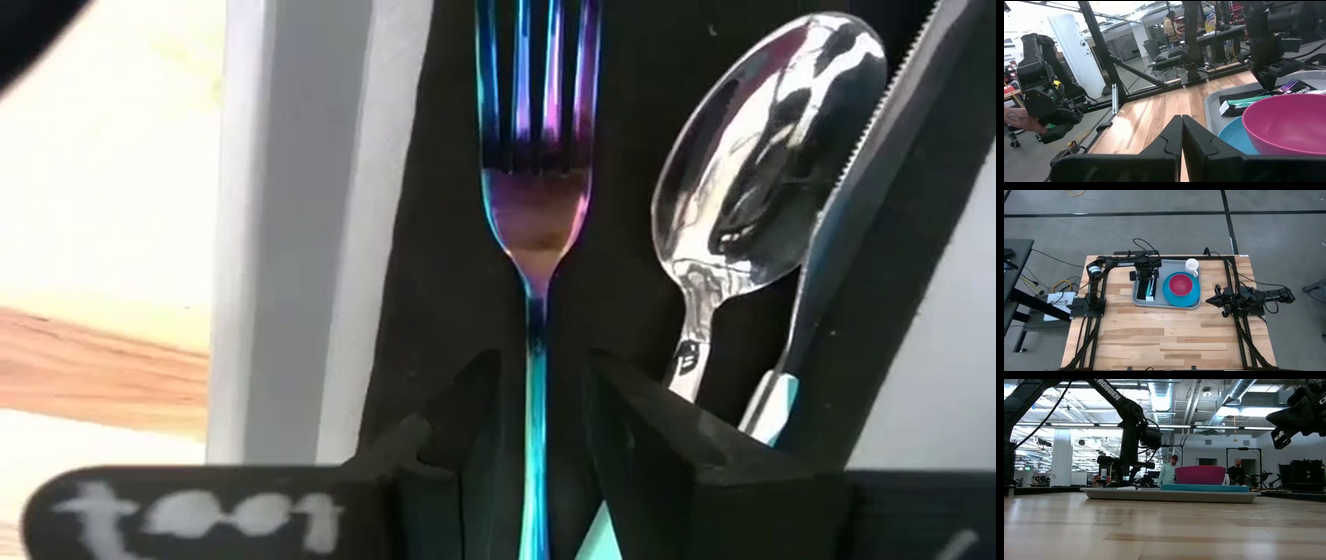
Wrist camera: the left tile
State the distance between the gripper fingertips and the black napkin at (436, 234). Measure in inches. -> 1.6 in
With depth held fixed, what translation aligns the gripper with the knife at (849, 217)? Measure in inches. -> 2.7 in to the right / 1.2 in up
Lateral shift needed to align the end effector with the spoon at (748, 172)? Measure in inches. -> 1.7 in to the right
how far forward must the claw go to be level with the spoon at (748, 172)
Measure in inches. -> 0.6 in
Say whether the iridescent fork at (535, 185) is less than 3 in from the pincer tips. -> yes
